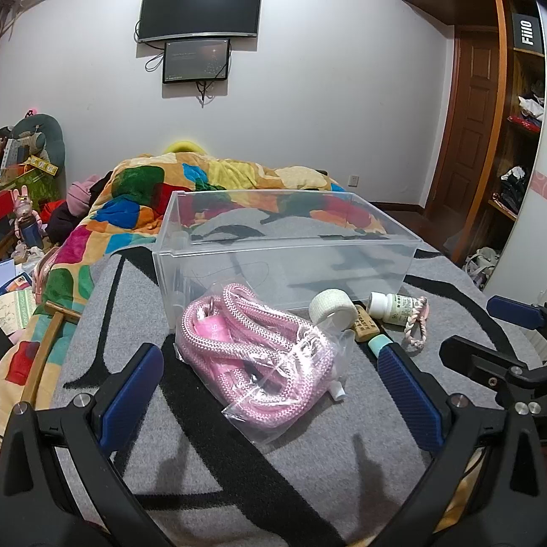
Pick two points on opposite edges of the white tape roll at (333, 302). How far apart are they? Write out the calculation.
Real size: about 4.0 cm
Opposite edges: (310, 303), (357, 312)
Apparent size = sqrt((357 - 310)^2 + (312 - 303)^2) = 48 px
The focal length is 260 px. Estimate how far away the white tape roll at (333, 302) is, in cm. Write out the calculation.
Depth = focal length * real size / apparent size = 260 * 4.0 / 48 = 21.7 cm
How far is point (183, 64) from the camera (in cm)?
109.2
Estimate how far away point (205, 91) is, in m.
1.300
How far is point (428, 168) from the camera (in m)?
2.061
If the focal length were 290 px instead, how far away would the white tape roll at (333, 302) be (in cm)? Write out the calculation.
Depth = focal length * real size / apparent size = 290 * 4.0 / 48 = 24.2 cm
